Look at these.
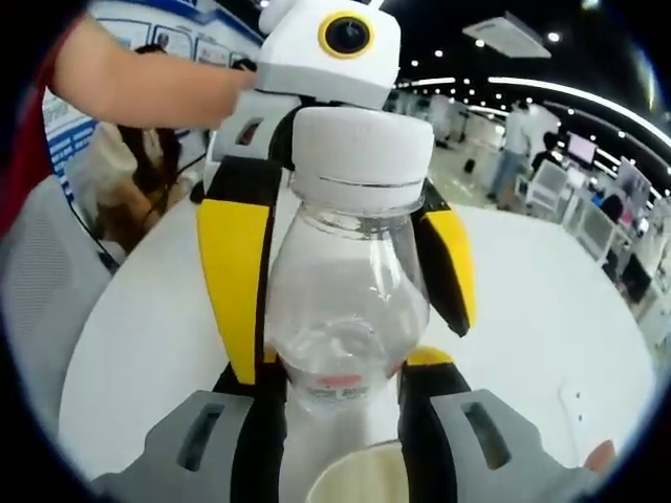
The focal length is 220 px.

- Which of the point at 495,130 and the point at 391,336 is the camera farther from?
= point at 495,130
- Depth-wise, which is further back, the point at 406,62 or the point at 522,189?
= point at 406,62
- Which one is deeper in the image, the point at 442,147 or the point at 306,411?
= point at 442,147
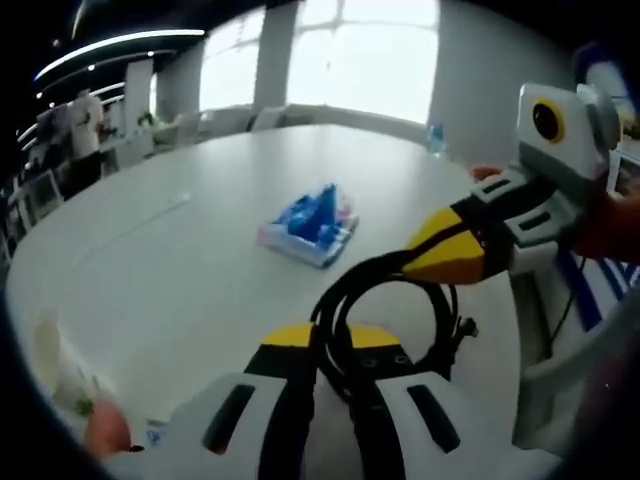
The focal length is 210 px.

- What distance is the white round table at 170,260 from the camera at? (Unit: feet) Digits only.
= 0.7
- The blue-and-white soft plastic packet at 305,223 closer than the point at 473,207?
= No.
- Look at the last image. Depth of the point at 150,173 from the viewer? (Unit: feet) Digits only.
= 1.5
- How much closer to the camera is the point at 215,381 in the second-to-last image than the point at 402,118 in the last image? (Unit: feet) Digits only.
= 5.6
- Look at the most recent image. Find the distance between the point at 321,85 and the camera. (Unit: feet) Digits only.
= 6.8
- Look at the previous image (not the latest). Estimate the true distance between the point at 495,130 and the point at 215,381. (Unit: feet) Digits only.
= 16.7
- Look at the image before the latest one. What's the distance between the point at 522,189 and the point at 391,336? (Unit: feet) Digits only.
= 9.4
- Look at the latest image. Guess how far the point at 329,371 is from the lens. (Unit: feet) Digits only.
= 0.3
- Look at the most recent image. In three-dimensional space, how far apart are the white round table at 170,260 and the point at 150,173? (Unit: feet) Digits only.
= 1.6
